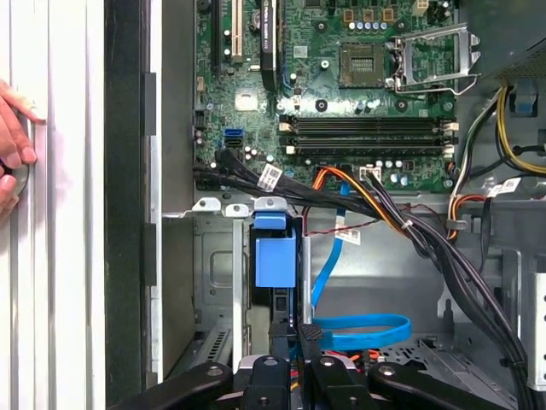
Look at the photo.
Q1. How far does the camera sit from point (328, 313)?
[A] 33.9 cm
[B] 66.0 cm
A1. A

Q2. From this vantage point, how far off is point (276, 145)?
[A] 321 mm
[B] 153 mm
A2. A

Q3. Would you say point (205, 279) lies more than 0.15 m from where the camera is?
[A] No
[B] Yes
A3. B

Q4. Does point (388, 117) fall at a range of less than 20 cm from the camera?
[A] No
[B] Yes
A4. A

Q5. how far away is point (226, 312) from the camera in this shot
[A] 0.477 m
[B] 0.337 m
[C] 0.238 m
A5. B

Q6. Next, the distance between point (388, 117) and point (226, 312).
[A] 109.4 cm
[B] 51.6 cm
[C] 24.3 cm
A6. C

